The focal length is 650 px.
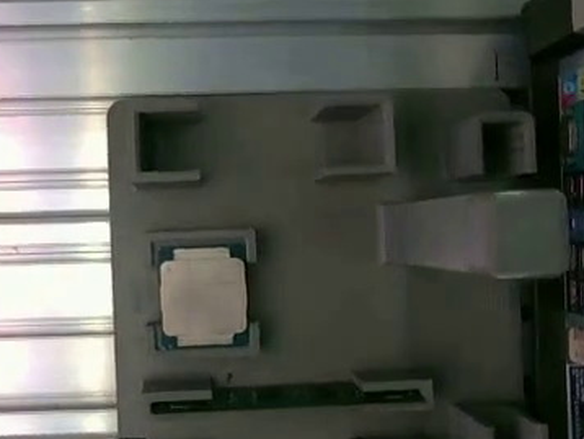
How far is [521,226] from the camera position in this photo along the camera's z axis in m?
0.21

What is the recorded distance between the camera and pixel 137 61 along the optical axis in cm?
33.3

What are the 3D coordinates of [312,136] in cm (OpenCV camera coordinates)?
(1.0, -4.3, 34.1)

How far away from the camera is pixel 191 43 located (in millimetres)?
337

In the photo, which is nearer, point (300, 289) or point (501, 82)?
point (300, 289)

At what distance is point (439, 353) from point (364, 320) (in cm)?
4.4

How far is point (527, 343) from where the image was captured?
361 mm

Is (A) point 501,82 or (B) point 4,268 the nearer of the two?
(B) point 4,268

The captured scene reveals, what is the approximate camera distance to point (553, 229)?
215mm

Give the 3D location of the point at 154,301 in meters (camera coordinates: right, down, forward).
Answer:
(-0.071, 0.042, 0.325)

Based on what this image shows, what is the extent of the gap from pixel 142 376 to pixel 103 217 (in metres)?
0.08

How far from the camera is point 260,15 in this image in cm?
34.4

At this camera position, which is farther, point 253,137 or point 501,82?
point 501,82

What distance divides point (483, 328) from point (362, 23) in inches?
6.86

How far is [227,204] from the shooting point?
33.4 centimetres

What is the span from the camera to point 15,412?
0.32 metres

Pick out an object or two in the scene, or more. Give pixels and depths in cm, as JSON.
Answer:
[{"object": "tray", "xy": [327, 289], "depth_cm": 34.3}]

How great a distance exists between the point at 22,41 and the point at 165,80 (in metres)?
0.08
